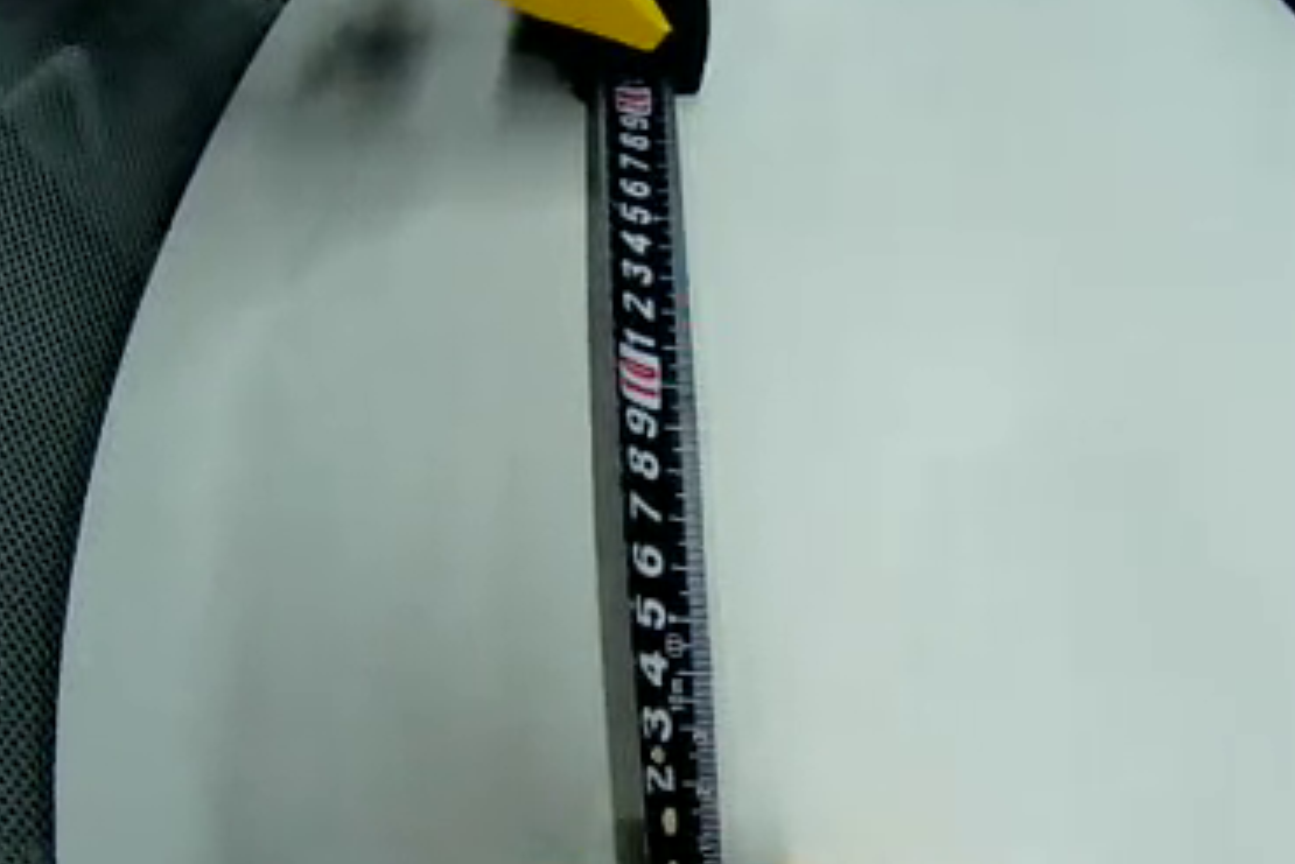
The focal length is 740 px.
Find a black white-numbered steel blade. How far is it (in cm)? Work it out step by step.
Position in the image: (638, 299)
Endpoints: (600, 490), (697, 485)
Size in pixels = sqrt((697 - 600)**2 + (490 - 485)**2) = 97 px
Actual size ~ 2.0 cm
Depth = focal length * actual size / size in pixels = 740 * 2.0 / 97 = 15.3 cm
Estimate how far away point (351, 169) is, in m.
0.202
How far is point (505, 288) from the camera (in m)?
0.177
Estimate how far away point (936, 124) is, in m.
0.186
